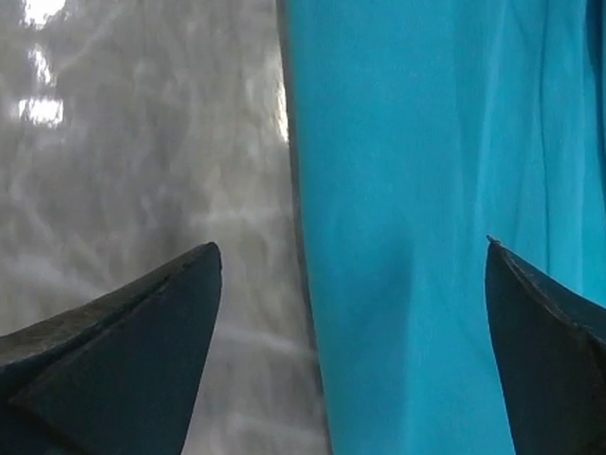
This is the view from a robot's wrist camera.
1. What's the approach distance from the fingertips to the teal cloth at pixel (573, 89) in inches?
3.1 in forward.
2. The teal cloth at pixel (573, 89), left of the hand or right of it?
Right for the teal cloth at pixel (573, 89).
